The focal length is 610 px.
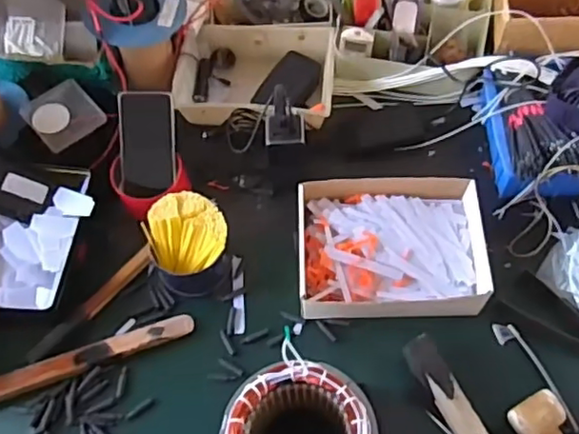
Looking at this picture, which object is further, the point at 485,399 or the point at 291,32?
the point at 291,32

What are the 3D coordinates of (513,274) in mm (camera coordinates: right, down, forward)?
(312, 80, 833)

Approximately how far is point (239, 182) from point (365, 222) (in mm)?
218

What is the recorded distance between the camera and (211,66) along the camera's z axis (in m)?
1.03

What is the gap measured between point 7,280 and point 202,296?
254mm

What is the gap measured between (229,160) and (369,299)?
1.056 feet

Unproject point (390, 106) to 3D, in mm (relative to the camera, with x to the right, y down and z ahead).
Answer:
(162, -177, 966)

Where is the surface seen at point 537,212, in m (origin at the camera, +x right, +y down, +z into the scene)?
(0.368, -0.006, 0.887)

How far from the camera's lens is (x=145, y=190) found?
89.9cm

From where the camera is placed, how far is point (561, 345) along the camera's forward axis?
0.79 meters

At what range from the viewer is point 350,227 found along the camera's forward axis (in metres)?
0.82

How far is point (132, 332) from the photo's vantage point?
0.81 m

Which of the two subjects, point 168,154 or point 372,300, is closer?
point 372,300

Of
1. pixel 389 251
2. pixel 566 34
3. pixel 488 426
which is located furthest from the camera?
pixel 566 34

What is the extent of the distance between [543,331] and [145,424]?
53.2 centimetres

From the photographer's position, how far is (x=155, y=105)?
87.6 cm

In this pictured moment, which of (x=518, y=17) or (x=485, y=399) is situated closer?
(x=485, y=399)

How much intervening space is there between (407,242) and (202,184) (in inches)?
12.82

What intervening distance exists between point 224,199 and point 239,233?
0.06 m

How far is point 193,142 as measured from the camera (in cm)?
97.9

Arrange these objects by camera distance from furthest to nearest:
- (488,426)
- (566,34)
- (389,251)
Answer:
1. (566,34)
2. (389,251)
3. (488,426)

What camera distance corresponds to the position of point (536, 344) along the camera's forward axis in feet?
2.60

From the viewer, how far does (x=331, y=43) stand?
0.98 meters
